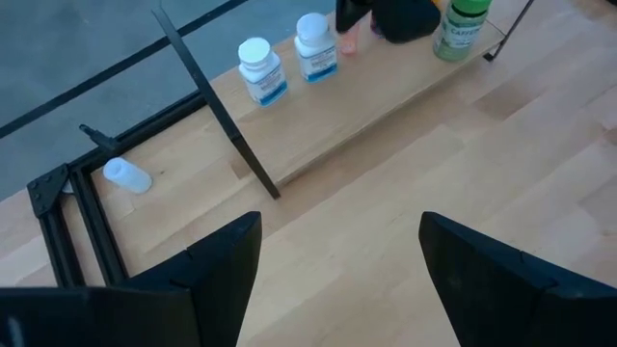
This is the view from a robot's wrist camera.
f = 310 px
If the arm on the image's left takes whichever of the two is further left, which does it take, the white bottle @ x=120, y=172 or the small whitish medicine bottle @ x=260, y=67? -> the white bottle
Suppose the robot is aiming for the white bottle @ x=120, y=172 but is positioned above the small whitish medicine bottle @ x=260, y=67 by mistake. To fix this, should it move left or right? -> left
